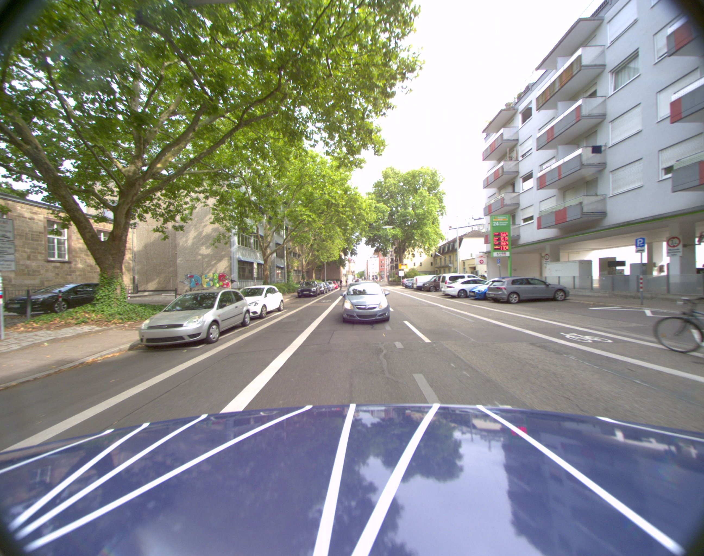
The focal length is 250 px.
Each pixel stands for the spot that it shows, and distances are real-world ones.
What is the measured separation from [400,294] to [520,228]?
39.1 ft

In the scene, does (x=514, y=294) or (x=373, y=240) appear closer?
(x=514, y=294)

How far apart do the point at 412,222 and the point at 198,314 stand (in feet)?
194

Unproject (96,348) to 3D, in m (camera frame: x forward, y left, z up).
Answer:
(6.65, 6.92, -1.82)

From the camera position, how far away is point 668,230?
12.1 m

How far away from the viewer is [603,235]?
15090 millimetres

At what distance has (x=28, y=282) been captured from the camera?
17.7 meters

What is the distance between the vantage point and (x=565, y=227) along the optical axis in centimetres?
1703

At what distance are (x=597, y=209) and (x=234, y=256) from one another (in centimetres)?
2962

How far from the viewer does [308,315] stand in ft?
40.2

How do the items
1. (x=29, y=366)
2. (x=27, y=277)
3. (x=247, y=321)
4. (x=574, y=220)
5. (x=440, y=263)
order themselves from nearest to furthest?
(x=29, y=366) → (x=247, y=321) → (x=574, y=220) → (x=27, y=277) → (x=440, y=263)

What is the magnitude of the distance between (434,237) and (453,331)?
168 feet

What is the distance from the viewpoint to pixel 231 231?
23.1 metres

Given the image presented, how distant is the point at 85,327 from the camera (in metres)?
8.08

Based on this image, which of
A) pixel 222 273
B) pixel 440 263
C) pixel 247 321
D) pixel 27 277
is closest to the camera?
pixel 247 321

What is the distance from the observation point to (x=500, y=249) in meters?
19.4

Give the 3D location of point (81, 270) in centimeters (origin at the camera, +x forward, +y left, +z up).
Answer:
(2114, 2330, 89)

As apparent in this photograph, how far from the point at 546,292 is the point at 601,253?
2168 cm

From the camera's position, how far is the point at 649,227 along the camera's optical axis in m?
12.7

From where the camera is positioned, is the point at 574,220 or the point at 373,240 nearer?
the point at 574,220

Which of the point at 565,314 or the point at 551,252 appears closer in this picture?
the point at 565,314

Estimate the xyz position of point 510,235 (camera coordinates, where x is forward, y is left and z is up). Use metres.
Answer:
(19.46, -12.34, 3.56)

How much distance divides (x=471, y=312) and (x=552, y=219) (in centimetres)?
1048
